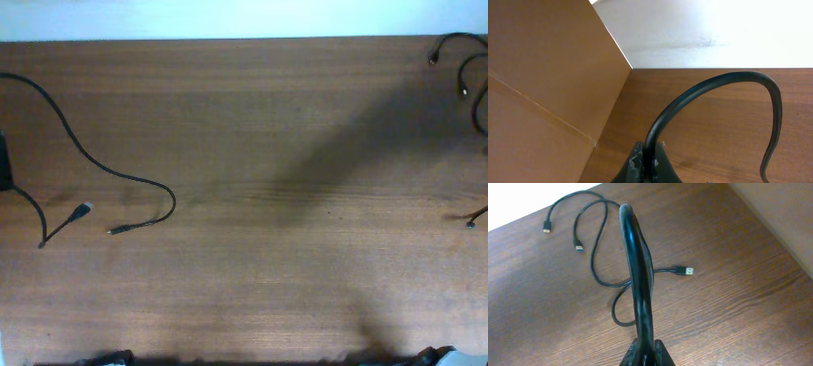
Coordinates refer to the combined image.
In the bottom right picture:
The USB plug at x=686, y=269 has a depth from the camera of 35.6cm.
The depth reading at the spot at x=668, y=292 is 34.6cm.
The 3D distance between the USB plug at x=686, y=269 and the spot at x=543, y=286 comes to 28.6cm.
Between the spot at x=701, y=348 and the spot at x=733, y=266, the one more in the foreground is the spot at x=701, y=348.
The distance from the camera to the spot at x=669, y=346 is 30.8cm.
